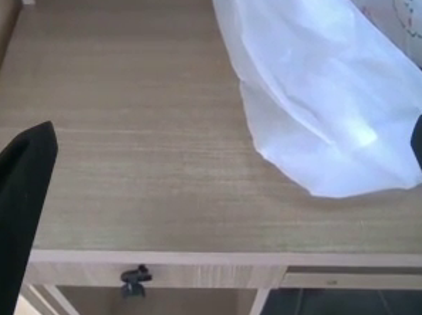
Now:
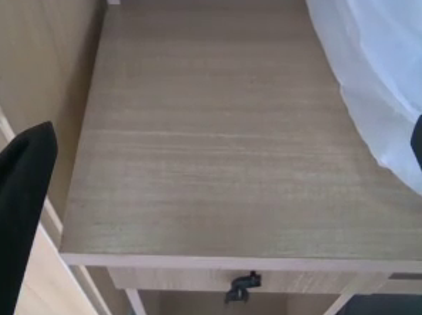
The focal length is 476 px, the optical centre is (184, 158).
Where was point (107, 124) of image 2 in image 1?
[6, 121]
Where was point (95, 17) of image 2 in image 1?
[9, 18]
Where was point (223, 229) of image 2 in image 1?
[106, 222]
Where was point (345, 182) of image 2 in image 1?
[233, 176]
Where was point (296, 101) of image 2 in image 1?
[195, 97]
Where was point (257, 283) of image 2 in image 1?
[147, 277]
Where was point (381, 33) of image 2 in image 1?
[261, 28]
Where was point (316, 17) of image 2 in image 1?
[218, 15]
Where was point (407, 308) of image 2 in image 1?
[361, 305]
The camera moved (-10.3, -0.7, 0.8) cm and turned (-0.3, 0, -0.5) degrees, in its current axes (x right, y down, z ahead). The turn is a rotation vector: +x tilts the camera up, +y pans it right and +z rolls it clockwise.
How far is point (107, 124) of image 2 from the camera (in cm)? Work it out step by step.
Match in image 1: (6, 121)
Lens distortion: small
With the camera's turn undone = (6, 121) rotated by (0.3, 0, 0.5) degrees = (6, 117)
Shift in x = 6 − 107 = -101 px
Pixels from centre = 6 − 184 = -178 px
Depth = (focal length × move right − pixels from centre × move ahead) / shift = (476 × (-10.3) − (-178) × 0.8) / (-101) = (-4902.8 − (-142.4)) / (-101) = -4760.4 / (-101) = 47.1 cm
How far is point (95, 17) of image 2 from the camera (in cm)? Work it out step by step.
Match in image 1: (9, 18)
Lens distortion: small
With the camera's turn undone = (9, 18) rotated by (0.3, 0, 0.5) degrees = (10, 14)
Shift in x = 10 − 95 = -85 px
Pixels from centre = 10 − 184 = -174 px
Depth = (focal length × move right − pixels from centre × move ahead) / shift = (476 × (-10.3) − (-174) × 0.8) / (-85) = (-4902.8 − (-139.2)) / (-85) = -4763.6 / (-85) = 56.0 cm
